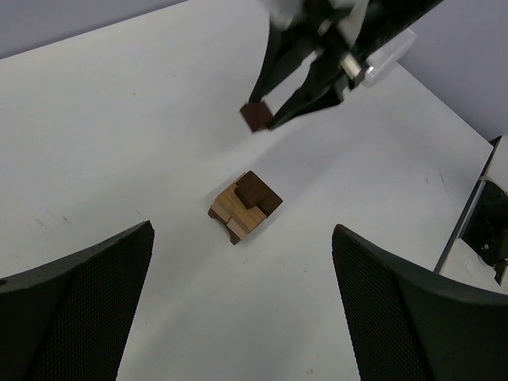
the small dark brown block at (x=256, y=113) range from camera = 31.6 cm
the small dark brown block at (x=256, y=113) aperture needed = 2.7 cm
